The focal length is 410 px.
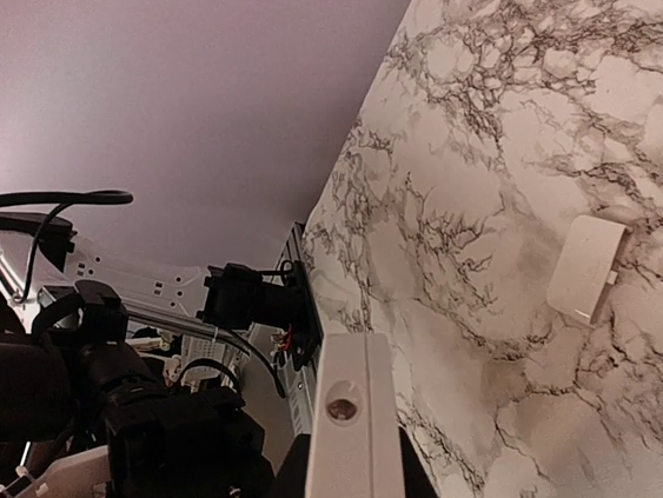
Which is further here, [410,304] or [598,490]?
[410,304]

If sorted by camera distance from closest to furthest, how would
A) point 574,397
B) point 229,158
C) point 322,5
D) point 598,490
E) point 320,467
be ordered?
point 320,467 → point 598,490 → point 574,397 → point 322,5 → point 229,158

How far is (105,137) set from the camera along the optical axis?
611 mm

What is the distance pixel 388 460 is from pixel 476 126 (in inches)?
12.33

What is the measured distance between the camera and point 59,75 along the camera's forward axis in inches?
21.20

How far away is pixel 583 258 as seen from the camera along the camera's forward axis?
0.608ft

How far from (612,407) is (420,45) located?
46.3cm

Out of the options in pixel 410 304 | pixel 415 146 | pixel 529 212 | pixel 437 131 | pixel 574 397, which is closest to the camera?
pixel 574 397

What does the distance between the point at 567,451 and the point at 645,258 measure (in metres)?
0.11

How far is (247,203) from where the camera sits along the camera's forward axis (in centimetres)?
72.1

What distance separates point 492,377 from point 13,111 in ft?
2.65

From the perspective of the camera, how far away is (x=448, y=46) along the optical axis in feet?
1.31

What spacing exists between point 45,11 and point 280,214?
57.3cm

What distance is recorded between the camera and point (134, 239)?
0.72 m

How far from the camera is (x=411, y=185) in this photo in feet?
1.31

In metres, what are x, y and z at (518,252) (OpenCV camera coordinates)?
(0.122, 0.003, 0.245)

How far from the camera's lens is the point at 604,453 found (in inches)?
5.81

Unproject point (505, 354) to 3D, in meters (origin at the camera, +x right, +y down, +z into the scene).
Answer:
(0.108, 0.066, 0.231)

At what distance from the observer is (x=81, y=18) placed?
1.648ft

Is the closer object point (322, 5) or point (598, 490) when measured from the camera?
point (598, 490)

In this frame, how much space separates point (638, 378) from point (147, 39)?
2.350ft

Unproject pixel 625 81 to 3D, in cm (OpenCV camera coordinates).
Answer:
(17.6, -10.0, 18.4)

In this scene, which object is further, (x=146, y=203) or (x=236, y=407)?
(x=146, y=203)
